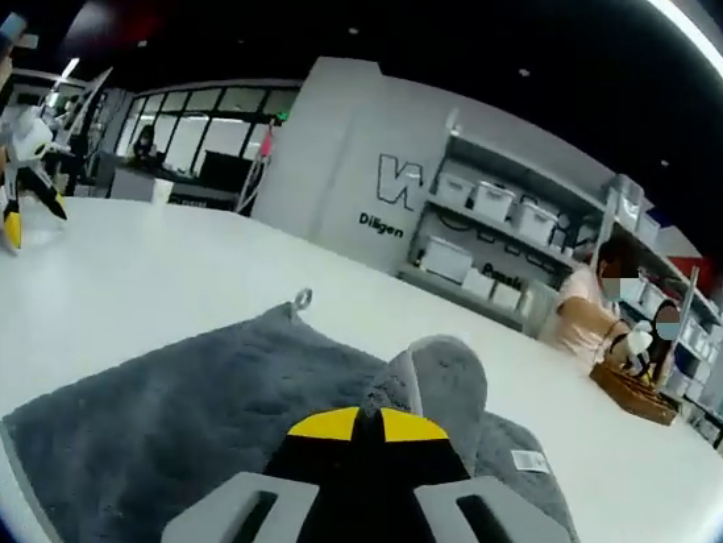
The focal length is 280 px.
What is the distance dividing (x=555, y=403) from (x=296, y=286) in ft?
1.693

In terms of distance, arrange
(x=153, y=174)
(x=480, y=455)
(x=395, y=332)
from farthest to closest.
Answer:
(x=153, y=174), (x=395, y=332), (x=480, y=455)

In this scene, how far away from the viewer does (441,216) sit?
8.344ft

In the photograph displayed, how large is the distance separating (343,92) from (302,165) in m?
0.923

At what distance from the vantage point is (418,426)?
85mm

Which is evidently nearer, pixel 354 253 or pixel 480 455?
pixel 480 455

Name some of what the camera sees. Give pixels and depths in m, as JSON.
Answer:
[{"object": "dark grey towel", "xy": [202, 409], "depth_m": 0.146}, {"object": "white table", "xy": [123, 277], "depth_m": 0.252}]

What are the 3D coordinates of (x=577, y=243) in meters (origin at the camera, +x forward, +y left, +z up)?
(2.179, -2.170, 0.312)

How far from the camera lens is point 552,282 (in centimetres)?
230.4

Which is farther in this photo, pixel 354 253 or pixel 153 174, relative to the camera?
pixel 354 253

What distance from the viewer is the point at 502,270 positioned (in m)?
2.441

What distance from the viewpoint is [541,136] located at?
2204 mm

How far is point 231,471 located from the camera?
0.115 meters

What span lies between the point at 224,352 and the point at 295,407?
81 mm

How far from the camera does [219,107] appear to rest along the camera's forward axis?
3.643 m

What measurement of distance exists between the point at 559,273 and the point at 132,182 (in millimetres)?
4188

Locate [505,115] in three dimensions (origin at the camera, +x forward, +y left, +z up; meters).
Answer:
(2.291, -1.485, 1.643)

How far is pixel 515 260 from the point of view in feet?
7.866
